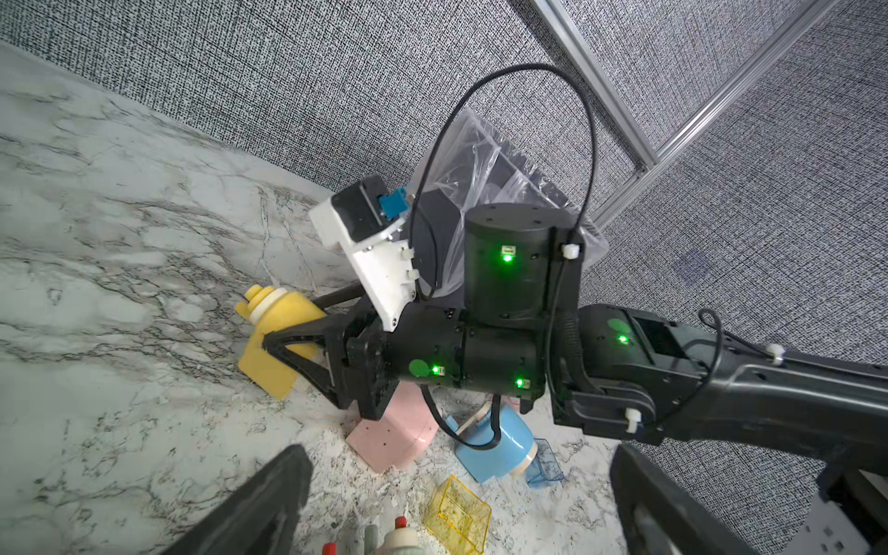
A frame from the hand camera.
Question: Left/right offset of the yellow sharpener at (283, 312) with respect to the end effector in centimetres? Tell me briefly.
Answer: 13.3 centimeters left, roughly.

Question: Would the hand remain short of the yellow sharpener at (283, 312) following a 7 centimeters forward move along its axis?
Answer: yes

